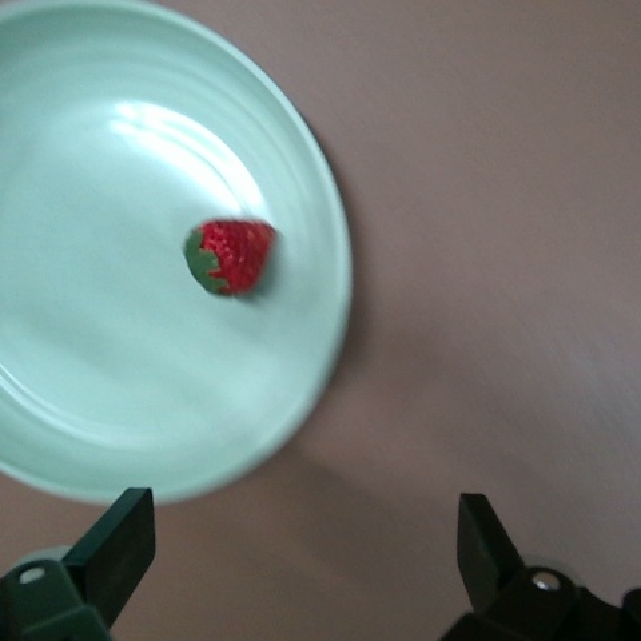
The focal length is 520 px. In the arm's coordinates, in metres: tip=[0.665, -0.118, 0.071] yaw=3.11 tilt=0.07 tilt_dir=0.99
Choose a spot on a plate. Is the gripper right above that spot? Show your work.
Plate: pixel (67, 440)
Where the gripper would land: (323, 437)
Error right in the image ≈ -0.114 m
Error up in the image ≈ 0.003 m
Image right, in the arm's axes = (cos(yaw), sin(yaw)) = (cos(3.11), sin(3.11)) = (-1.000, 0.032)
Image up, in the arm's axes = (-sin(yaw), cos(yaw)) = (-0.032, -1.000)
Move = error right · image right + error up · image up = -0.114 · (-1.000, 0.032) + 0.003 · (-0.032, -1.000) = (0.114, -0.007) m
Target = tip + move = (0.665, -0.118) + (0.114, -0.007) = (0.779, -0.125) m
Distance to move = √(0.114² + (-0.007)²) = 0.114 m
Lined up (within 0.02 m)? 0.114 ≥ 0.02, so no
